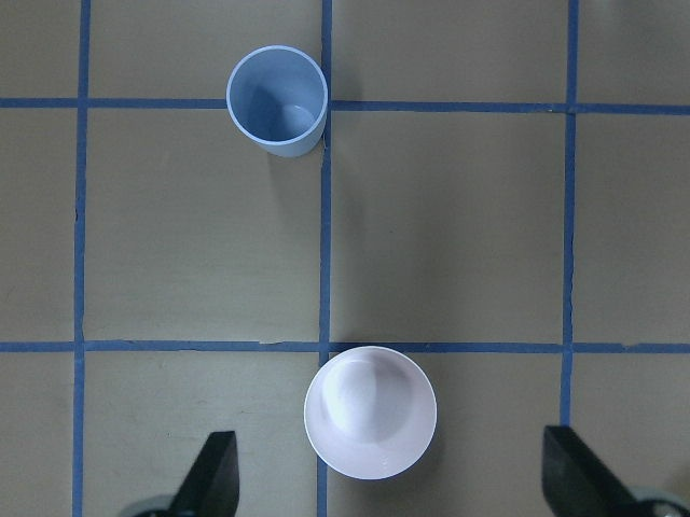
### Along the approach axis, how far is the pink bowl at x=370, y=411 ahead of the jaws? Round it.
32 cm

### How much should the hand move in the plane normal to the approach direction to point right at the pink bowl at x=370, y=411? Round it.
1 cm to the right; 13 cm down

